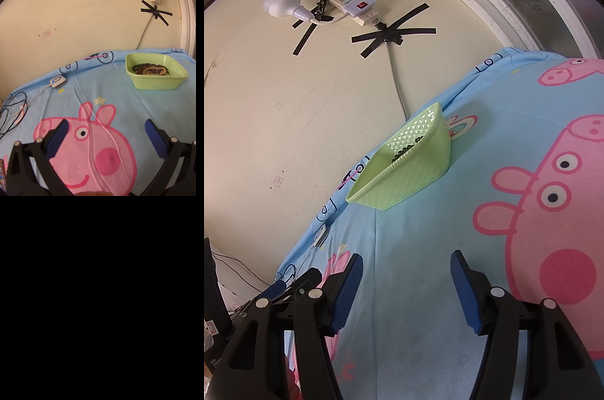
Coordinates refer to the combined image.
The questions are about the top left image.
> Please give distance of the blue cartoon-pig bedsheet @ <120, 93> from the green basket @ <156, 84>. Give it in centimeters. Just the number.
9.5
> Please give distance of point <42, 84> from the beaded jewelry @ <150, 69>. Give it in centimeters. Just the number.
43.7
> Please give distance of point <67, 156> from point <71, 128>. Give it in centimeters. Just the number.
6.3
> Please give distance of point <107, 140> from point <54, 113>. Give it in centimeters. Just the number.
15.5
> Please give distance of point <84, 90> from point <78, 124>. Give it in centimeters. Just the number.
11.5
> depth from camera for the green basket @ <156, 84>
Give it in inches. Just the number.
7.5
